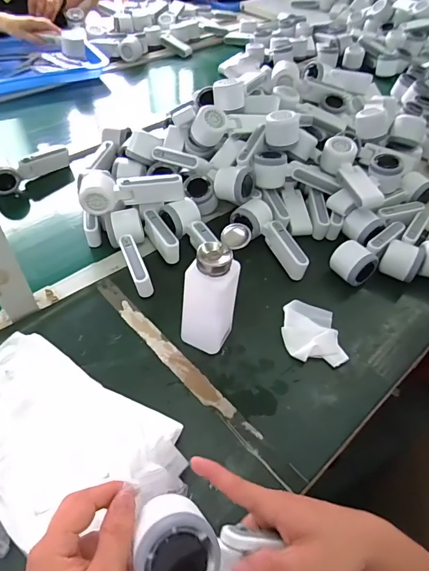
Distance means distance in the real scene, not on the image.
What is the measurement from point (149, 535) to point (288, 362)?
0.324 metres

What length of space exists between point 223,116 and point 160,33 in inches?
30.15

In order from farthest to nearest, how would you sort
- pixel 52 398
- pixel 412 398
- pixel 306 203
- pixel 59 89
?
pixel 412 398 → pixel 59 89 → pixel 306 203 → pixel 52 398

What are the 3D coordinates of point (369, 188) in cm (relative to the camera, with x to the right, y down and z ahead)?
(25.8, -16.2, 66.8)

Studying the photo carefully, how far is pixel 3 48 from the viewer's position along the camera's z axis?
1169 millimetres

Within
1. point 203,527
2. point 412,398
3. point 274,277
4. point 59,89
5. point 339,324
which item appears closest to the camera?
point 203,527

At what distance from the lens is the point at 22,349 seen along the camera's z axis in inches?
18.73

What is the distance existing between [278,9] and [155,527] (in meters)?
1.798

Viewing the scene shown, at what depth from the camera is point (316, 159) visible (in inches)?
30.84

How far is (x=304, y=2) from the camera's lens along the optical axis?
154.8 centimetres

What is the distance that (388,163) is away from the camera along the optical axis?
0.716 meters

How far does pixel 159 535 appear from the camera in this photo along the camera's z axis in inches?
10.76

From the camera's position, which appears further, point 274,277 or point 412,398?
point 412,398

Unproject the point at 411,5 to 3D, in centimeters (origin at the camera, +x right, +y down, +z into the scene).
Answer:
(61.5, -87.8, 126.0)

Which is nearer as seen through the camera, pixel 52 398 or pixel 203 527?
pixel 203 527

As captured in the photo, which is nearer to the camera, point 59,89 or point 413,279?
point 413,279

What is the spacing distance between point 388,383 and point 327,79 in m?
0.716

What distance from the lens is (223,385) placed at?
525 mm

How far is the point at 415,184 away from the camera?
30.41 inches

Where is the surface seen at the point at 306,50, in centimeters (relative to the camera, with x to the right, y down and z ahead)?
(28.4, -72.8, 124.8)

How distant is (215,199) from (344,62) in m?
0.825

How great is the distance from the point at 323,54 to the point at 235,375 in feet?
3.656

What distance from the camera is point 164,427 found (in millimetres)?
450
